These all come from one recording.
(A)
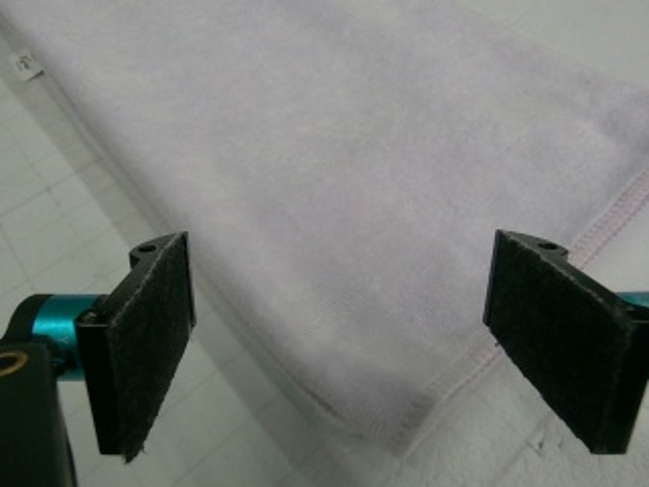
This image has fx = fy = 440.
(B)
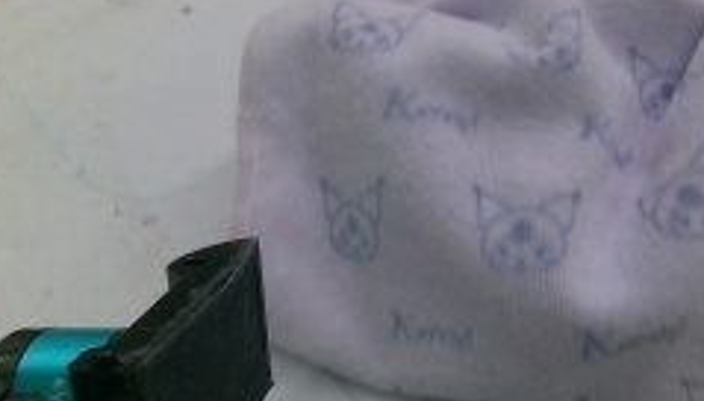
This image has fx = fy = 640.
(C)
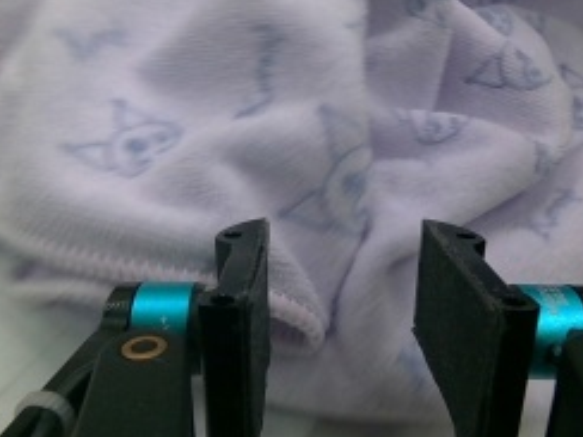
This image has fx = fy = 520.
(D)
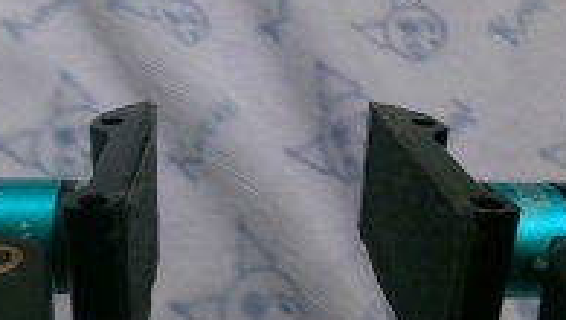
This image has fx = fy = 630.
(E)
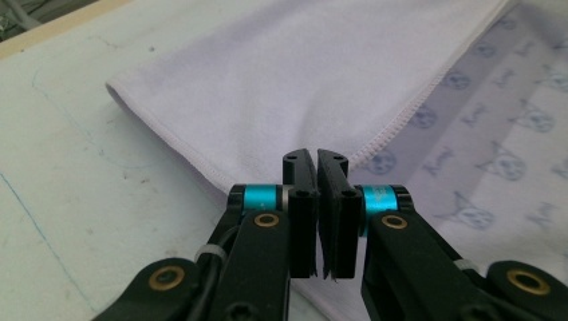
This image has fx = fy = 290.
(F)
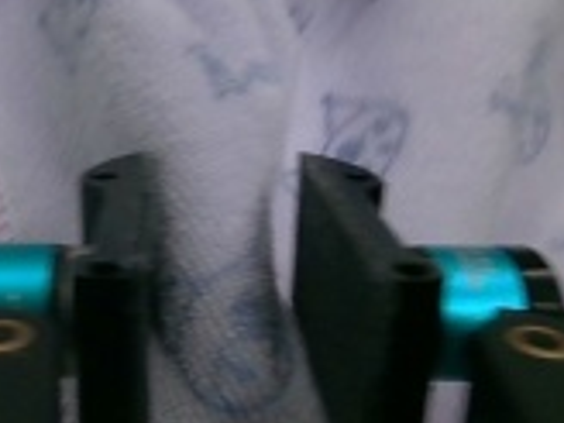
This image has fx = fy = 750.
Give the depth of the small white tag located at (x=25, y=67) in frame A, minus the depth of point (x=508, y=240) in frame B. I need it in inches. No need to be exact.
3
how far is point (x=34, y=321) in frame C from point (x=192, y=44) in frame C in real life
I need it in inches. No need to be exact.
3
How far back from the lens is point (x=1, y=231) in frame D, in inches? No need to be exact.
3
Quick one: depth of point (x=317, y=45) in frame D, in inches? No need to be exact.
7
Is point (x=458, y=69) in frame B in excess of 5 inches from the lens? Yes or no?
yes
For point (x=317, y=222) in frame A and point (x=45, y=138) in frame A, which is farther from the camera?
point (x=45, y=138) in frame A
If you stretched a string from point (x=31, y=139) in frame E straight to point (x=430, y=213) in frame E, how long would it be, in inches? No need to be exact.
11
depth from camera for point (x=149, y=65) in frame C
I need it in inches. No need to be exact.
6
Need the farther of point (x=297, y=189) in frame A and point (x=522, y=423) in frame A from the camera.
point (x=297, y=189) in frame A
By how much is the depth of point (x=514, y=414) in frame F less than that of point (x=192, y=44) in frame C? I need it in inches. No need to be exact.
3
